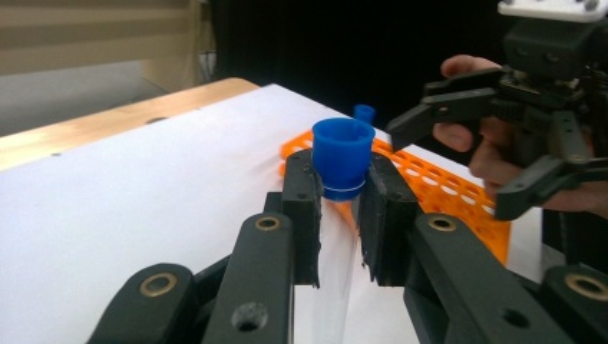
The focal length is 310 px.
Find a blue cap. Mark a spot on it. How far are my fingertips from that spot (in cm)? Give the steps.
Where the fingertips would meet: at (331, 177), depth ~ 11.2 cm
Blue cap: at (343, 132), depth ~ 10.4 cm
Forward = object depth - fingertip depth = 10.4 - 11.2 = -0.8 cm
Right of the fingertips ~ 0.3 cm
Down from the fingertips ~ -1.5 cm
Total distance = sqrt(forward**2 + right**2 + down**2) = sqrt((-0.8)**2 + 0.3**2 + (-1.5)**2) = 1.7 cm
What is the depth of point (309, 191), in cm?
8.5
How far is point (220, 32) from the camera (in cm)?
137.4
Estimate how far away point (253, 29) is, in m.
1.364
